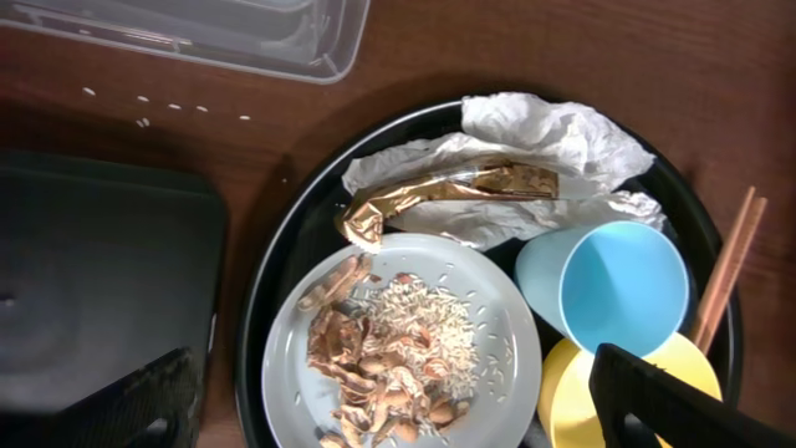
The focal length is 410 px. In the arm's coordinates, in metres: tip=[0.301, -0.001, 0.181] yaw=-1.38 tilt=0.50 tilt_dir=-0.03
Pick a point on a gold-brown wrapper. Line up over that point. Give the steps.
Gold-brown wrapper: pixel (434, 193)
Where the gripper would land: (364, 281)
Offset right in the image ~ 0.046 m
Offset up in the image ~ 0.060 m
Image right, in the arm's axes = (cos(yaw), sin(yaw)) = (cos(-1.38), sin(-1.38)) = (0.190, -0.982)
Image up, in the arm's axes = (-sin(yaw), cos(yaw)) = (0.982, 0.190)
Move = offset right * image right + offset up * image up = 0.046 * (0.190, -0.982) + 0.060 * (0.982, 0.190) = (0.068, -0.034) m
Goal = tip + move = (0.301, -0.001) + (0.068, -0.034) = (0.369, -0.035) m
Length of the move = sqrt(0.068**2 + (-0.034)**2) = 0.076 m
Lined up before moving (within 0.02 m)? 0.076 >= 0.02, so no
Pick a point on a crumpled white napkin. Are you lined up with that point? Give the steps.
Crumpled white napkin: pixel (546, 131)
Where the gripper would land: (364, 281)
Offset right in the image ~ 0.123 m
Offset up in the image ~ 0.105 m
Image right, in the arm's axes = (cos(yaw), sin(yaw)) = (cos(-1.38), sin(-1.38)) = (0.190, -0.982)
Image up, in the arm's axes = (-sin(yaw), cos(yaw)) = (0.982, 0.190)
Move = offset right * image right + offset up * image up = 0.123 * (0.190, -0.982) + 0.105 * (0.982, 0.190) = (0.126, -0.101) m
Goal = tip + move = (0.301, -0.001) + (0.126, -0.101) = (0.427, -0.102) m
Length of the move = sqrt(0.126**2 + (-0.101)**2) = 0.161 m
Lined up (within 0.02 m)? 0.161 >= 0.02, so no
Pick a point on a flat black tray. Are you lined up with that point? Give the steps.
Flat black tray: pixel (101, 286)
Where the gripper would land: (364, 281)
Offset right in the image ~ -0.172 m
Offset up in the image ~ -0.003 m
Image right, in the arm's axes = (cos(yaw), sin(yaw)) = (cos(-1.38), sin(-1.38)) = (0.190, -0.982)
Image up, in the arm's axes = (-sin(yaw), cos(yaw)) = (0.982, 0.190)
Move = offset right * image right + offset up * image up = -0.172 * (0.190, -0.982) + (-0.003) * (0.982, 0.190) = (-0.036, 0.168) m
Goal = tip + move = (0.301, -0.001) + (-0.036, 0.168) = (0.265, 0.167) m
Length of the move = sqrt((-0.036)**2 + 0.168**2) = 0.172 m
Lined up (within 0.02 m)? 0.172 >= 0.02, so no
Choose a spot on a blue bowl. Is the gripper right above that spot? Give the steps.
Blue bowl: pixel (622, 286)
Where the gripper would land: (364, 281)
Offset right in the image ~ 0.165 m
Offset up in the image ~ 0.001 m
Image right, in the arm's axes = (cos(yaw), sin(yaw)) = (cos(-1.38), sin(-1.38)) = (0.190, -0.982)
Image up, in the arm's axes = (-sin(yaw), cos(yaw)) = (0.982, 0.190)
Move = offset right * image right + offset up * image up = 0.165 * (0.190, -0.982) + 0.001 * (0.982, 0.190) = (0.032, -0.162) m
Goal = tip + move = (0.301, -0.001) + (0.032, -0.162) = (0.333, -0.163) m
Length of the move = sqrt(0.032**2 + (-0.162)**2) = 0.165 m
Lined up (within 0.02 m)? 0.165 >= 0.02, so no
